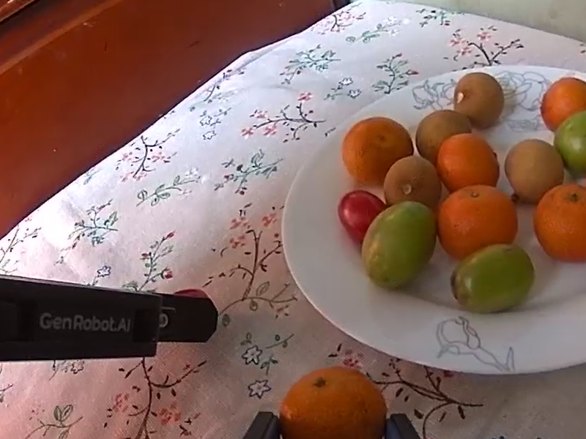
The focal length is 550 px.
Input: If you slide a sheet of paper down over the printed photo from its top edge, which of the green fruit at (400,240) or the brown kiwi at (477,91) gets hidden first?
Output: the brown kiwi
Input: If this image were projected onto a see-through screen, is the white plate at (583,312) on the right or left for viewers on the projector's side?
Output: right
Input: Measuring x from the photo's centre, increasing to the right, is the white plate at (583,312)'s horizontal error negative or positive?
Output: positive
